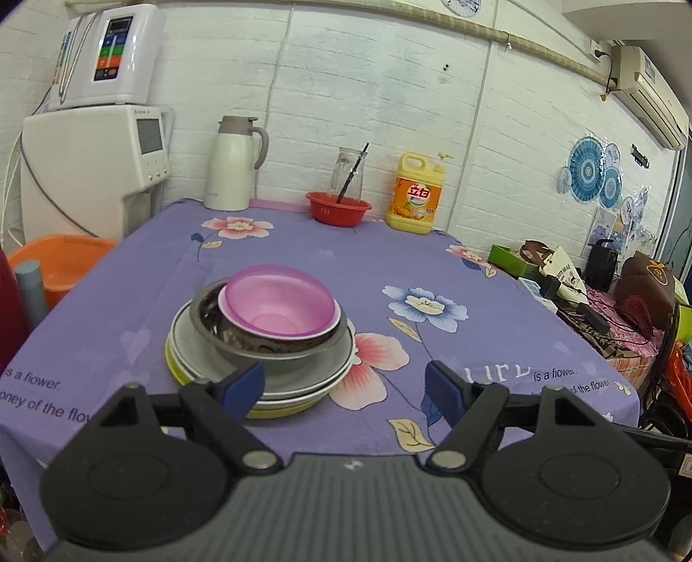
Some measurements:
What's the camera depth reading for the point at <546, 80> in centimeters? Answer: Roughly 92.1 cm from the viewpoint.
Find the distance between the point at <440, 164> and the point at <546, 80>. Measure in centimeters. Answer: Roughly 66.9 cm in a straight line.
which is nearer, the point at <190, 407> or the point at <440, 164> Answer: It's the point at <190, 407>.
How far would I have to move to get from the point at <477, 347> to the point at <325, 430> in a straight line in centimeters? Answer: Just about 26.3 cm.
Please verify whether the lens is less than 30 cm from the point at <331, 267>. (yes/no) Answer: No
